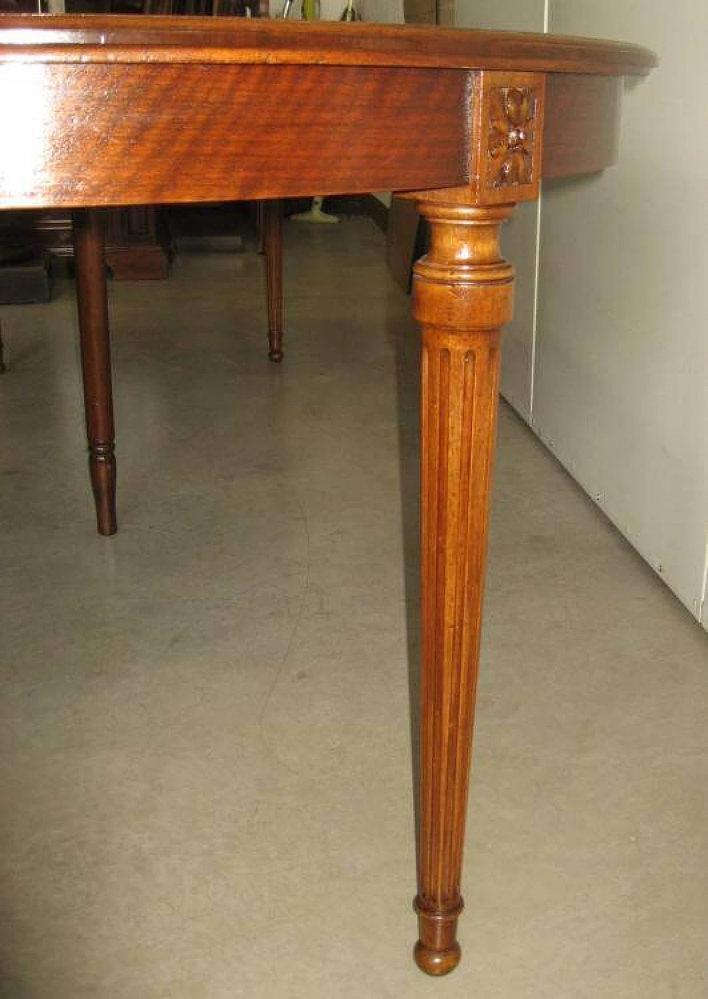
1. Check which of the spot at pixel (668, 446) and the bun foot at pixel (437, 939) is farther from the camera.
The spot at pixel (668, 446).
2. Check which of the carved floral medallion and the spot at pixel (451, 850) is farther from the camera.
The spot at pixel (451, 850).
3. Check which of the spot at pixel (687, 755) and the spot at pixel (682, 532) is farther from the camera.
The spot at pixel (682, 532).
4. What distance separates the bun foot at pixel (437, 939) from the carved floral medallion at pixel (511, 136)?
0.70 meters.
